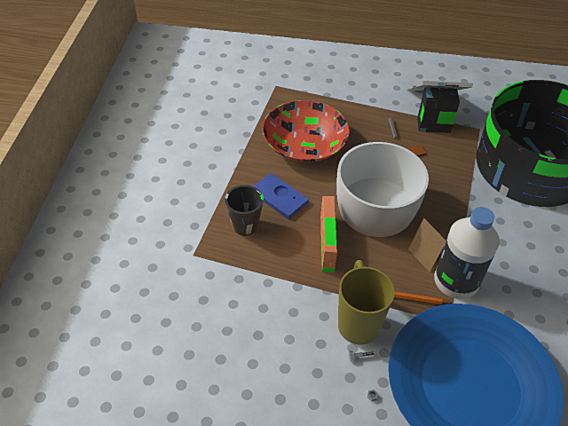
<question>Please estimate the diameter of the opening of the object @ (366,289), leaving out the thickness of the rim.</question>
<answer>7 cm.</answer>
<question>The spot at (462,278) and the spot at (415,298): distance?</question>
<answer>8 cm.</answer>
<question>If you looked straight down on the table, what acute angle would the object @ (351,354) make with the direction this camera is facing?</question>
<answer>81°.</answer>
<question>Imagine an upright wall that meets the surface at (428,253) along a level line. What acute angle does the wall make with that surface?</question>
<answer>12°.</answer>
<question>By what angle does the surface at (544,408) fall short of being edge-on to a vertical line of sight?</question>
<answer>65°.</answer>
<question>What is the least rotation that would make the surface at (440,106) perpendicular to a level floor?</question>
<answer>0°.</answer>
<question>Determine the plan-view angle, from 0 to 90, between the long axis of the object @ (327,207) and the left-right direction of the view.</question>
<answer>89°.</answer>
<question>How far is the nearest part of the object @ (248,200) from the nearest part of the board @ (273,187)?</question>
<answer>4 cm.</answer>
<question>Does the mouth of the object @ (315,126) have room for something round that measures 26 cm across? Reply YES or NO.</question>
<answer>NO.</answer>
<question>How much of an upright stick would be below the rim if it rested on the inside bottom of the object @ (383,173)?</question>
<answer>8 cm.</answer>
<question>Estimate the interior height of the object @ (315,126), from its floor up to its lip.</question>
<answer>4 cm.</answer>
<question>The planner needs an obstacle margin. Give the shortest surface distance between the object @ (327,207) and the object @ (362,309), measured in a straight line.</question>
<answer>4 cm.</answer>
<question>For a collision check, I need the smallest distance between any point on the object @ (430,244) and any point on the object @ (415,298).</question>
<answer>5 cm.</answer>
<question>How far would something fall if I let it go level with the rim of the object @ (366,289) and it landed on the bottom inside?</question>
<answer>9 cm.</answer>
